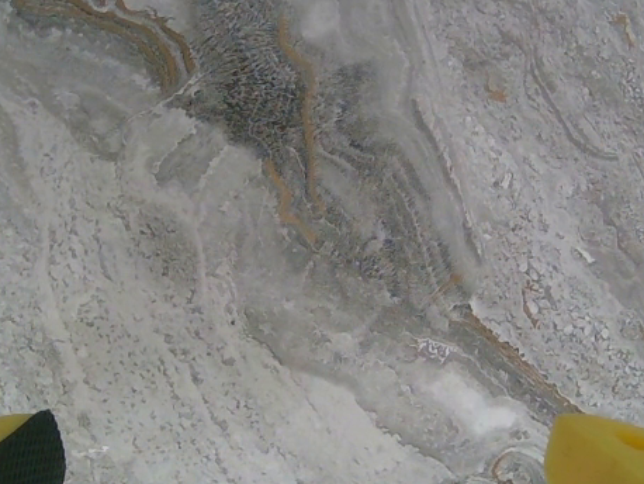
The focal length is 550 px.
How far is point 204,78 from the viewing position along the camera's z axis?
0.540 feet

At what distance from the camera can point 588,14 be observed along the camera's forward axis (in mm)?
208

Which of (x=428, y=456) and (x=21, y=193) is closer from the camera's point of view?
(x=21, y=193)

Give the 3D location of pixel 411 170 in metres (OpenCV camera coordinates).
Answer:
(0.029, -0.024, 0.185)

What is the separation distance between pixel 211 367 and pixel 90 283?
0.043m

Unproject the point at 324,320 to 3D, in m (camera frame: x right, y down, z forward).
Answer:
(0.001, 0.024, 0.174)

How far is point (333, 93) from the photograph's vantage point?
0.177 meters

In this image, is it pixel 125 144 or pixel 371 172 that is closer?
pixel 125 144

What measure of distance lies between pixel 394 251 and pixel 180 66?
0.088 m

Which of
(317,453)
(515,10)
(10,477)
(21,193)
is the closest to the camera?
(10,477)

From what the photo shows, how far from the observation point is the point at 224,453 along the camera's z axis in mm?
163

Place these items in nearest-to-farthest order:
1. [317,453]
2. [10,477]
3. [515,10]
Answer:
[10,477] → [317,453] → [515,10]

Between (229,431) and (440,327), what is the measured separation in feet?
0.249

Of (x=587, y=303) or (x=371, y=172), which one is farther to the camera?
(x=587, y=303)

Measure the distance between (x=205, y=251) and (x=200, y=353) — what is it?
0.030m

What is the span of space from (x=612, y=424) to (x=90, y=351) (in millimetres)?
128

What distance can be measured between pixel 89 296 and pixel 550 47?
17.9 cm

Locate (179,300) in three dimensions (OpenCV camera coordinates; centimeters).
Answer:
(-4.2, 1.7, 16.1)

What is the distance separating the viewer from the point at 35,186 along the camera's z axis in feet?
0.490

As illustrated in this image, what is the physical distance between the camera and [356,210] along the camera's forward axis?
7.01 inches

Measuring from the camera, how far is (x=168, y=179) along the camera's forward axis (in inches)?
6.32

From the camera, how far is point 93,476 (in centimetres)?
15.2

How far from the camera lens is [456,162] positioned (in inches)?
7.46
